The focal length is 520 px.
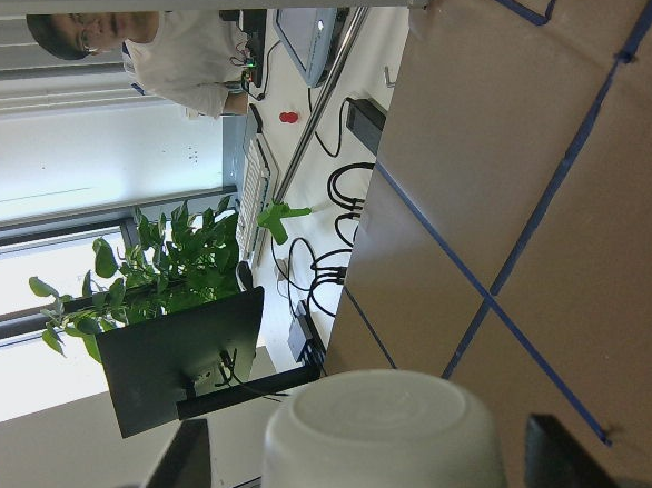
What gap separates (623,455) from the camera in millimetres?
414

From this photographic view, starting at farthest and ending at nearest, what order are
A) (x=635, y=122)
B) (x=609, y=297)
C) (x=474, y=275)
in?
(x=474, y=275), (x=609, y=297), (x=635, y=122)

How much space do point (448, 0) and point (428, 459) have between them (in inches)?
18.49

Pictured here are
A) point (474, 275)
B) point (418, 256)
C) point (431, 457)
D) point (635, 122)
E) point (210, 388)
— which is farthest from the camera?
point (210, 388)

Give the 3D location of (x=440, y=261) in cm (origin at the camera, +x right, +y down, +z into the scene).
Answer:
(12.9, 2.0, 58.4)

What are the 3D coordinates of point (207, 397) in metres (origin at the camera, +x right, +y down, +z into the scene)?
(-0.257, 0.333, 1.123)

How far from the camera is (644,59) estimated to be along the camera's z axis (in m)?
0.335

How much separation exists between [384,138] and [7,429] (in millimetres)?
2517

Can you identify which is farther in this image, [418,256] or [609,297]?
[418,256]

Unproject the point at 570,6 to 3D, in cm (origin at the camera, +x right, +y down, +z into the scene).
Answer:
(17.8, -17.4, 37.5)

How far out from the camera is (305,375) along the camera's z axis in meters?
1.183

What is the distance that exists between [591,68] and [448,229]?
8.86 inches

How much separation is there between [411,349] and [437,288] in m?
0.121

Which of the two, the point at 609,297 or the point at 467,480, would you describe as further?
the point at 609,297

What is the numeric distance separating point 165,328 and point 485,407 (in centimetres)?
61.6

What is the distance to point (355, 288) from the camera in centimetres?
79.6

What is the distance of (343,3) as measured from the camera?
0.456 meters

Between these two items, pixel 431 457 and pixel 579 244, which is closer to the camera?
pixel 431 457

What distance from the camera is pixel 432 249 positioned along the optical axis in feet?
1.944

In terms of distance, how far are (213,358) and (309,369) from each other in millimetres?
222

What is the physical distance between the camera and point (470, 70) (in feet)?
1.569

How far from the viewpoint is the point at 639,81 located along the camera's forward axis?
1.122ft

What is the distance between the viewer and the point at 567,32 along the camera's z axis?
382 millimetres
